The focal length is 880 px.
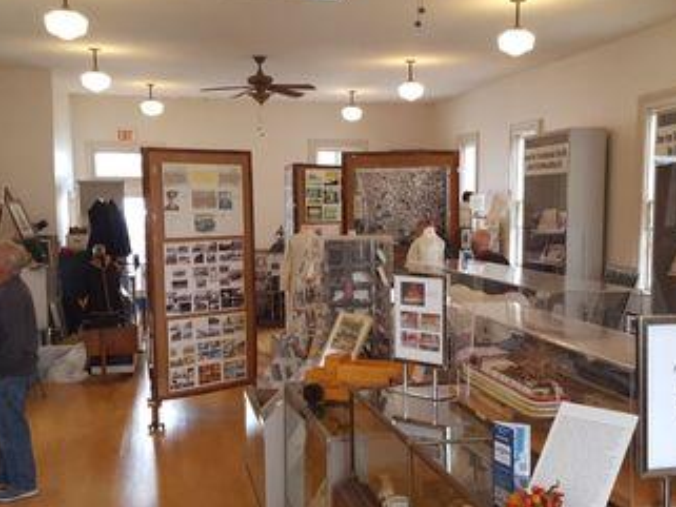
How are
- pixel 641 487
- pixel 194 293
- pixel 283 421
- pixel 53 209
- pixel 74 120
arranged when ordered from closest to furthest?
1. pixel 641 487
2. pixel 283 421
3. pixel 194 293
4. pixel 53 209
5. pixel 74 120

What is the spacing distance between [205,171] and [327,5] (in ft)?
5.73

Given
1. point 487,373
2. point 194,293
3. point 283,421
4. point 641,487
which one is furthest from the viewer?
point 194,293

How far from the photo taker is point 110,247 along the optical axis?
9.65m

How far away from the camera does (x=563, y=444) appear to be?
181 cm

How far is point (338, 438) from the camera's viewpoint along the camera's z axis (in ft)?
11.0

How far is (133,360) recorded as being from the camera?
30.6 ft

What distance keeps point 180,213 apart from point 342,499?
3917 millimetres

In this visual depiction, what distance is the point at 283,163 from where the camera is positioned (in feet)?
47.9

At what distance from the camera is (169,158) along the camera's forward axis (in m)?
6.56

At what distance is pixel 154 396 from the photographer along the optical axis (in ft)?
22.3

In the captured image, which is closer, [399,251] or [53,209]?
[399,251]

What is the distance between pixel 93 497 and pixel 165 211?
2158 millimetres

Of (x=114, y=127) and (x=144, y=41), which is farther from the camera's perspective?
(x=114, y=127)

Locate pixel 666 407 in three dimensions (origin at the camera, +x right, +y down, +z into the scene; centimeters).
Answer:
(66, 31, 171)

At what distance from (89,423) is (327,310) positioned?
3168 millimetres

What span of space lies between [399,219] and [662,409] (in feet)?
22.0

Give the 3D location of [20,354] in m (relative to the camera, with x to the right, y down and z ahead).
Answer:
(-1.86, 0.60, 5.26)

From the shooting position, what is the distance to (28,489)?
5.48 metres

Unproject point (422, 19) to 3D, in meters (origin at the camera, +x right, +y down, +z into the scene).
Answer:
(0.75, -2.05, 7.80)

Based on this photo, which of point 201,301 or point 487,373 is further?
point 201,301

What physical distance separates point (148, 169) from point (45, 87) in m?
4.90

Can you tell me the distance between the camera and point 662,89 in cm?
773
